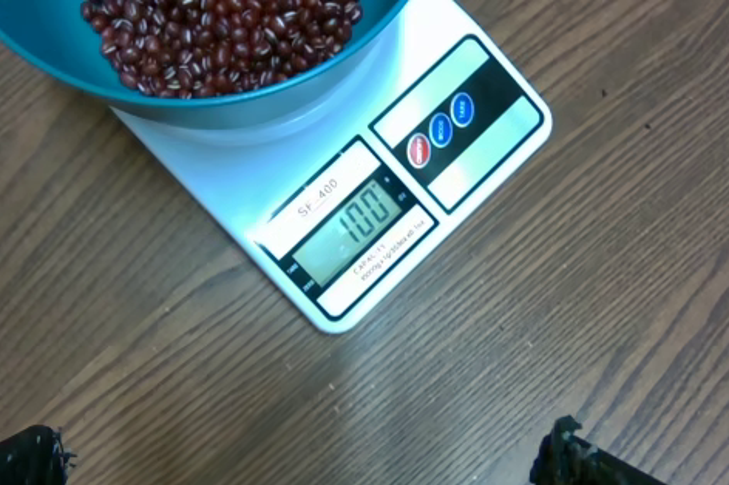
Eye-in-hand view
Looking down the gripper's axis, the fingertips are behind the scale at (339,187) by 15.1 centimeters.
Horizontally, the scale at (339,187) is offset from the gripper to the right.
